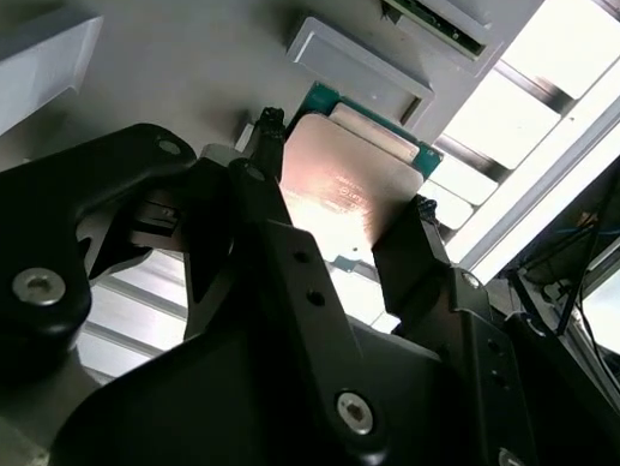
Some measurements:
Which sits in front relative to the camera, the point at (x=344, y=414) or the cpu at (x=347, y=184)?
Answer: the point at (x=344, y=414)
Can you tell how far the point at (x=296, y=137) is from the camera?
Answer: 13.3 cm
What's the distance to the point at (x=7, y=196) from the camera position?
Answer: 7.3 cm
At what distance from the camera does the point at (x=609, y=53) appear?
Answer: 19.1 cm
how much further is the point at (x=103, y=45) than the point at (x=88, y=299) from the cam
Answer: 11.6 cm
